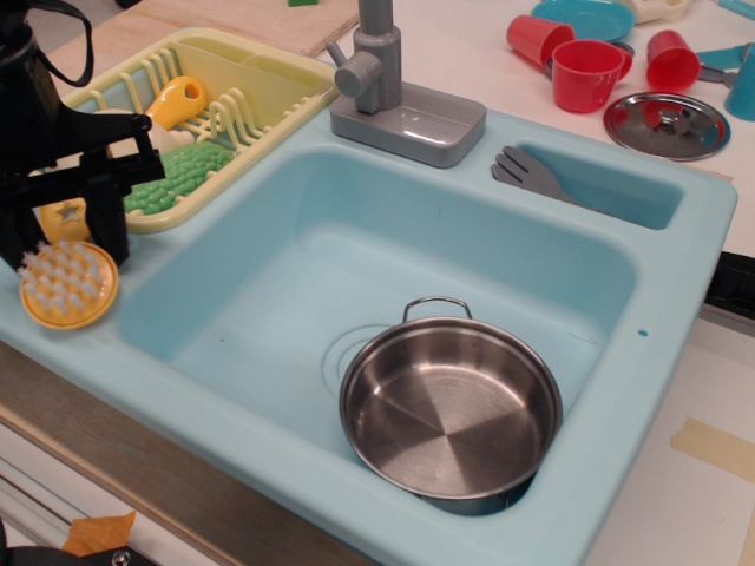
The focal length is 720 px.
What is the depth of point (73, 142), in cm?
30.1
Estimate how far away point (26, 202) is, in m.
0.31
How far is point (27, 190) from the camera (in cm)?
31.0
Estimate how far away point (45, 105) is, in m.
0.29
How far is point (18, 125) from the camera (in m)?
0.28
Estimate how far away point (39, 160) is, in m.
0.29
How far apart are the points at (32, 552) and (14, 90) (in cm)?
17.4
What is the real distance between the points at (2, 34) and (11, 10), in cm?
1.0
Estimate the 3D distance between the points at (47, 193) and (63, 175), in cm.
1.1
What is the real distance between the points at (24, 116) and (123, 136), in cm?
3.8
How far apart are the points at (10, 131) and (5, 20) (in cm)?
4.3
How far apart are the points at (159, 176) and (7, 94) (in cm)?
7.0
